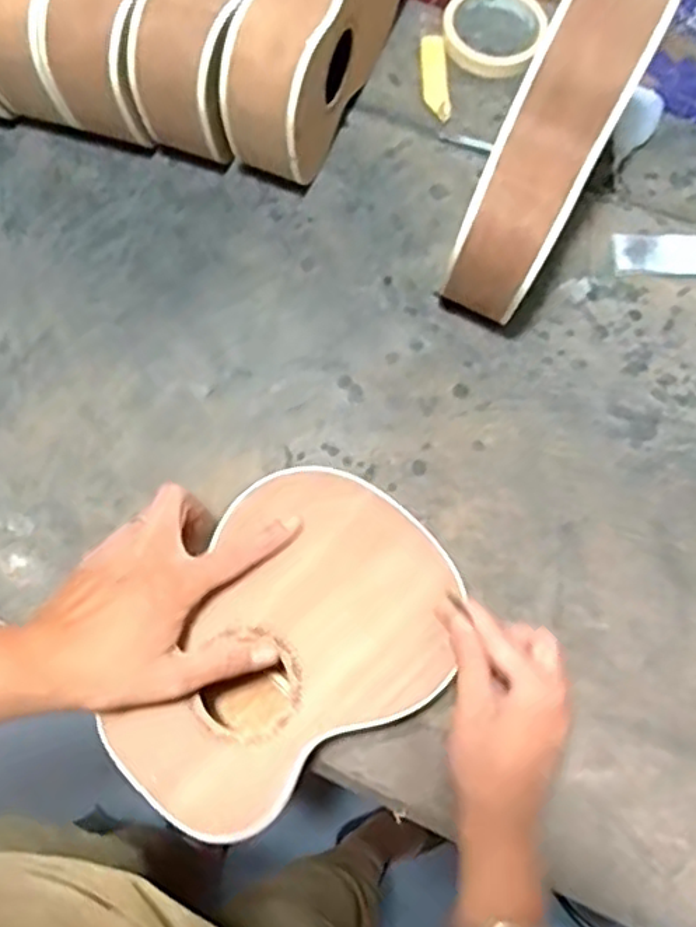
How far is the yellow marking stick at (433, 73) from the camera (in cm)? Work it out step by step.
Opposite edges: (434, 34), (442, 123)
Physical size ≈ 8.1 cm
Size in the image = √((442 − 434)² + (123 − 34)²) = 89 px
Focal length ≈ 780 px
Distance = focal length × physical size / size in the image = 780 × 8.1 / 89 = 71.0 cm
